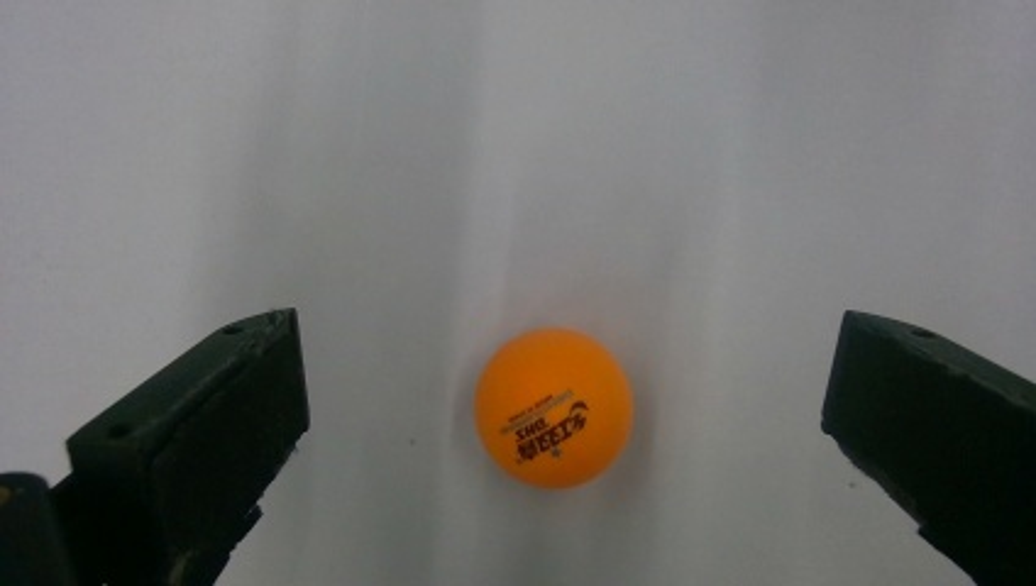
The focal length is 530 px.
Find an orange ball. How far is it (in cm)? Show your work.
Position in the image: (550, 396)
Edges: (553, 330), (553, 487)
Size in the image = 487 - 330 = 157 px
Actual size ≈ 3.7 cm
Depth = focal length * actual size / size in the image = 530 * 3.7 / 157 = 12.5 cm
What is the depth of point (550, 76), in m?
0.161
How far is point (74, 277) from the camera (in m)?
0.183
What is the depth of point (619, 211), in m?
0.158
